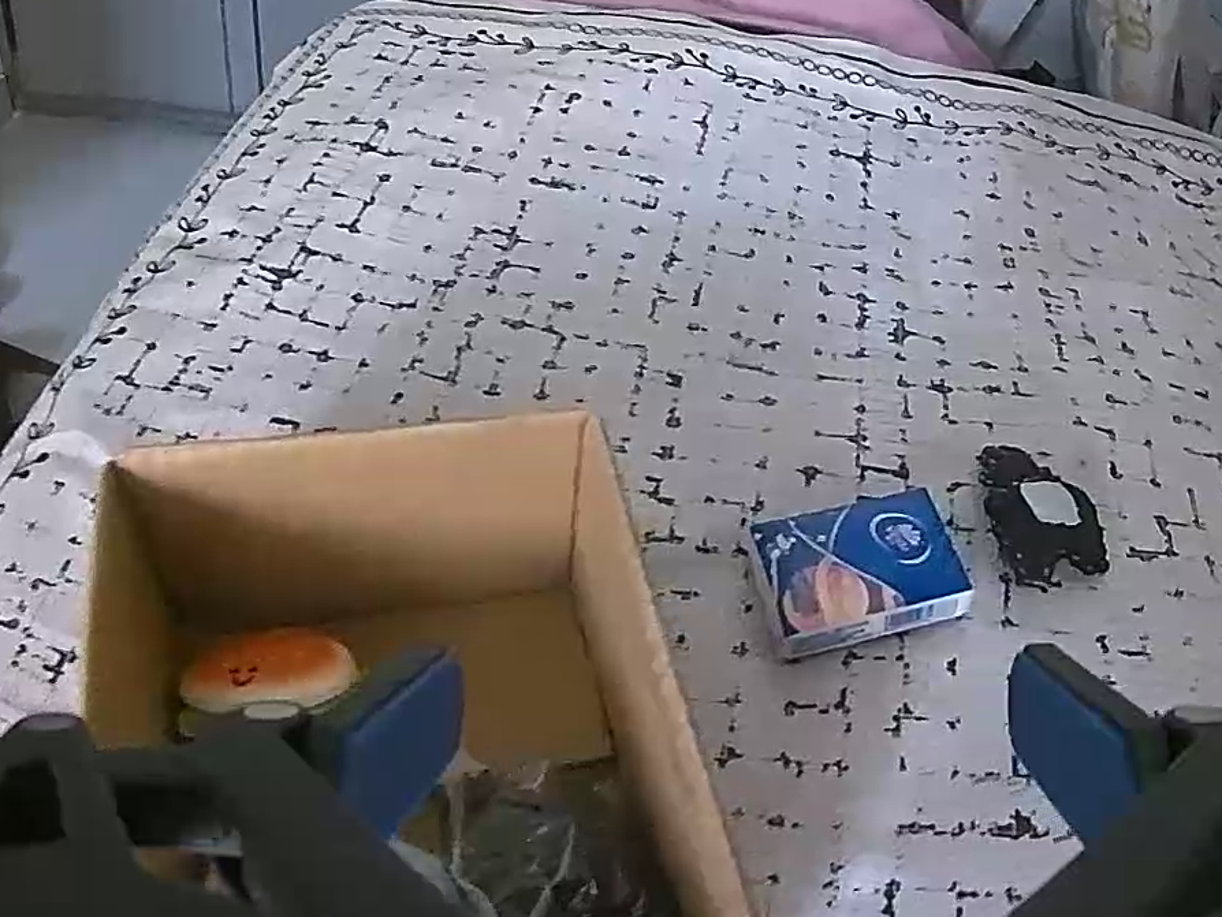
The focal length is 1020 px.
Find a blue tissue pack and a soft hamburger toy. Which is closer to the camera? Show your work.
Blue tissue pack: pixel (859, 571), depth ≈ 36.5 cm
Soft hamburger toy: pixel (268, 674), depth ≈ 28.0 cm
Comparison: 28.0 < 36.5
Closer: soft hamburger toy
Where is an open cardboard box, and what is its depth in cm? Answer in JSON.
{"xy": [617, 544], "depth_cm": 27.9}
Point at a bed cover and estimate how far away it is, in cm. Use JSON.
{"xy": [822, 271], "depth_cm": 52.9}
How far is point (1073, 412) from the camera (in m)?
0.465
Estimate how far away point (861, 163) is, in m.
0.605
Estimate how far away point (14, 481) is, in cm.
34.2
